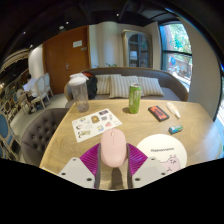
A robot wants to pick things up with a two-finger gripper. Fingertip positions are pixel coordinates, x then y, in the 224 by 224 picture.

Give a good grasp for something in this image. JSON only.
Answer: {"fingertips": [[174, 125], [178, 134]]}

